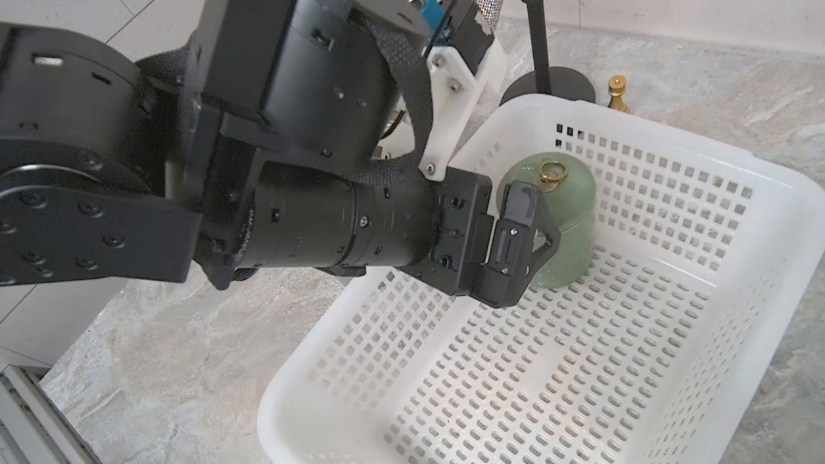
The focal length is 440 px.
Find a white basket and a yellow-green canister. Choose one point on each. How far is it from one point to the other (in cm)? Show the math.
White basket: pixel (497, 449), depth ≈ 36.6 cm
Yellow-green canister: pixel (553, 170), depth ≈ 35.6 cm
Difference in the image plane ≈ 21.7 cm
Depth difference = 36.6 − 35.6 = 1.0 cm
Distance = √(difference in the image plane² + depth difference²) = √(21.7² + 1.0²) = 21.7 cm
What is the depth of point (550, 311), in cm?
41.1
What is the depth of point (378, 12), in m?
0.14
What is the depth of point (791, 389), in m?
0.34
